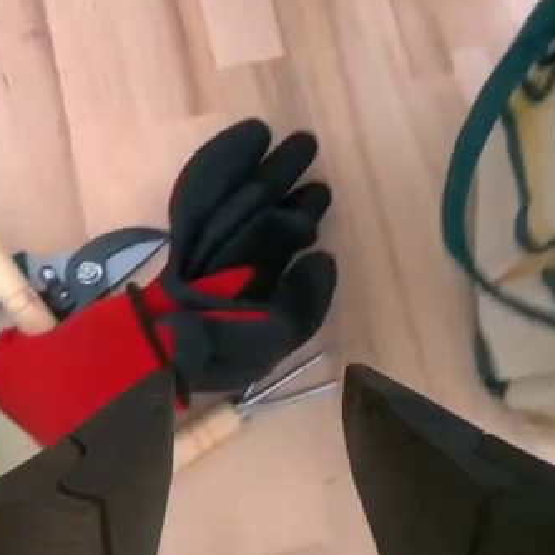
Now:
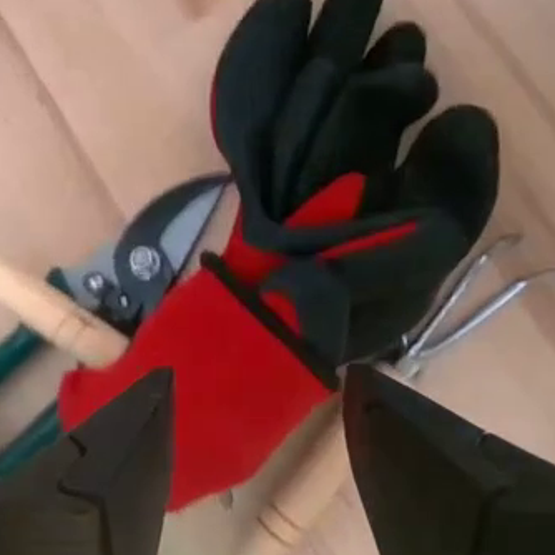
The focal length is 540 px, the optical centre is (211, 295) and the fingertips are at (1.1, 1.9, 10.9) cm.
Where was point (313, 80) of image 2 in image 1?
[245, 197]
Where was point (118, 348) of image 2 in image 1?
[48, 325]
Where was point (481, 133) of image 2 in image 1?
[327, 277]
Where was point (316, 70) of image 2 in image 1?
[250, 191]
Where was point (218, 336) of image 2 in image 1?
[118, 341]
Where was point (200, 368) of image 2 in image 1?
[99, 357]
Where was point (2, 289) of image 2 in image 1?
out of view
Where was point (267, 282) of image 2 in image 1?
[163, 318]
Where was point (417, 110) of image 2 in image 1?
[300, 245]
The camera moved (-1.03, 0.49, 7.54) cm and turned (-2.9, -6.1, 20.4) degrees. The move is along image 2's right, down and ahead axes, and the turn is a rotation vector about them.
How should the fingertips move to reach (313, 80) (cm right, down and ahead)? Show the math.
In image 1: (245, 197)
Lens distortion: small
Corrected for the turn = (245, 197) rotated by (2.9, 6.1, -20.4) degrees = (261, 152)
Parallax in y = 152 - 80 = 72 px
Pixels from centre = 152 - 295 = -143 px
Depth = (focal length * move down - pixels from centre * move ahead) / parallax = (540 * 0.49 - (-143) * 7.54) / 72 = (264.6 - (-1078.22)) / 72 = 1342.82 / 72 = 18.7 cm
Right of the camera = (x - centre x) * depth / focal length = (313 - 211) * 18.7 / 540 = 3.5 cm
Down from the camera = (y - centre y) * depth / focal length = (80 - 295) * 18.7 / 540 = -7.4 cm
From the fingertips = (right, down, depth) - fingertips = (3.5, -7.4, 18.7) - (1.1, 1.9, 10.9) = (2.4, -9.3, 7.8) cm
If I closed now, would that point be between the fingertips? no
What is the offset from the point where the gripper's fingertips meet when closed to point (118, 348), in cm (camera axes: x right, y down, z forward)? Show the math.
In image 1: (48, 325)
Lens distortion: small
Corrected for the turn = (48, 325) rotated by (2.9, 6.1, -20.4) degrees = (124, 341)
Parallax in y = 341 - 348 = -7 px, too small to triangulate
Depth by eye: about 19.5 cm
Right of the camera = (x - centre x) * depth / focal length = (118 - 211) * 19.5 / 540 = -3.4 cm
Down from the camera = (y - centre y) * depth / focal length = (348 - 295) * 19.5 / 540 = 1.9 cm
From the fingertips = (right, down, depth) - fingertips = (-3.4, 1.9, 19.5) - (1.1, 1.9, 10.9) = (-4.5, 0.0, 8.6) cm
If I closed now, would that point be between the fingertips? no
